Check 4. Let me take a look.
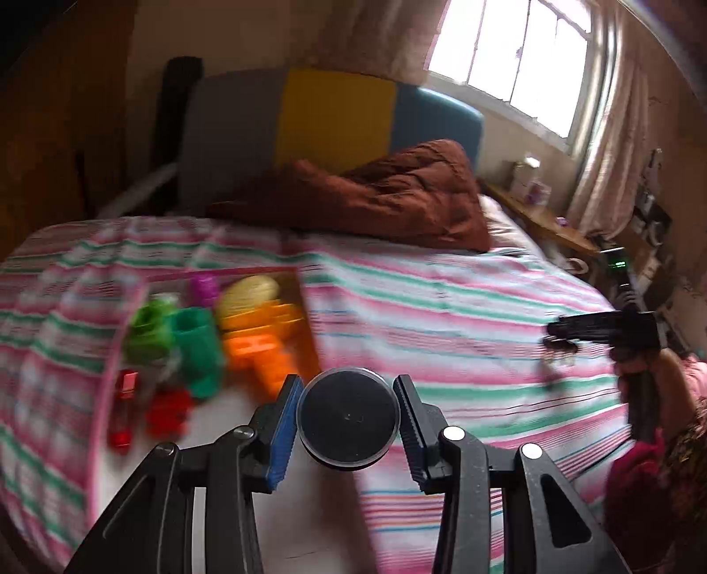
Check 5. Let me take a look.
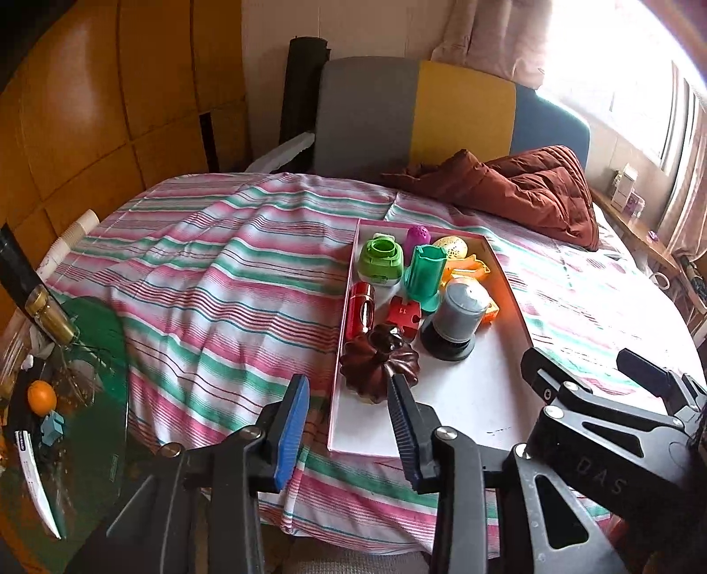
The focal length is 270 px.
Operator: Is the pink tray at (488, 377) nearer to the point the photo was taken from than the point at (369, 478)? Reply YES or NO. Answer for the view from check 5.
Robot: NO
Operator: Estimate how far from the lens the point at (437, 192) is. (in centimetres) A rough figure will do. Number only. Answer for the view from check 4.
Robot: 50
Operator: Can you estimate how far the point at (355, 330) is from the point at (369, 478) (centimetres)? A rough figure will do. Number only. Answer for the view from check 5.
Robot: 13
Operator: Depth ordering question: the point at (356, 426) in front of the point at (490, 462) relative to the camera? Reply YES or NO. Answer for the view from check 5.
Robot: NO
